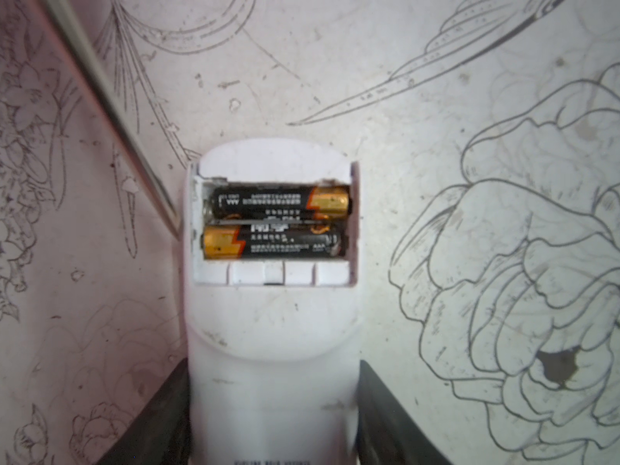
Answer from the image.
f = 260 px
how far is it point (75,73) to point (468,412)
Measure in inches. 7.3 in.
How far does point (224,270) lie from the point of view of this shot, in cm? 7.6 cm.
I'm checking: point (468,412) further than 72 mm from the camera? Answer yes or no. Yes.
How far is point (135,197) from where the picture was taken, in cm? 8.7 cm.
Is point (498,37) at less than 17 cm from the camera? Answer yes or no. Yes.
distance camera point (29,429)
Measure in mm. 86 mm.
